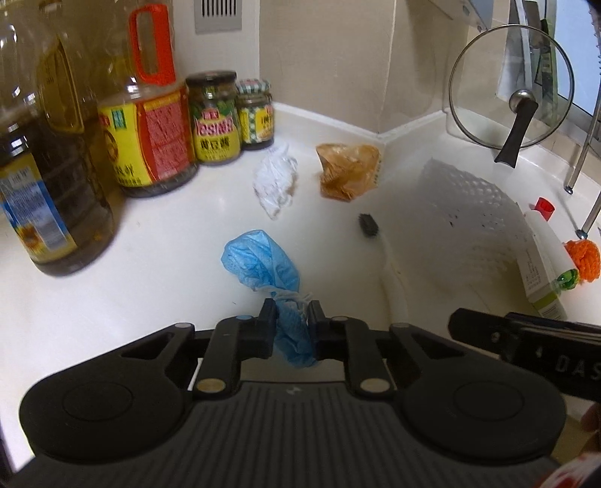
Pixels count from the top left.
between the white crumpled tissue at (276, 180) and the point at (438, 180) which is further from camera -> The white crumpled tissue at (276, 180)
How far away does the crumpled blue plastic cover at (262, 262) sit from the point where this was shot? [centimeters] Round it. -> Around 17 cm
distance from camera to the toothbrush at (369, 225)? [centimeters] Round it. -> Around 27 cm
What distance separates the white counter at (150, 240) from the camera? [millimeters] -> Around 252 mm
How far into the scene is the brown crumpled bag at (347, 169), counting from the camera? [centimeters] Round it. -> Around 28 cm
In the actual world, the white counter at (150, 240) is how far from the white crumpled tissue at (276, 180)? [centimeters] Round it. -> Around 14 cm
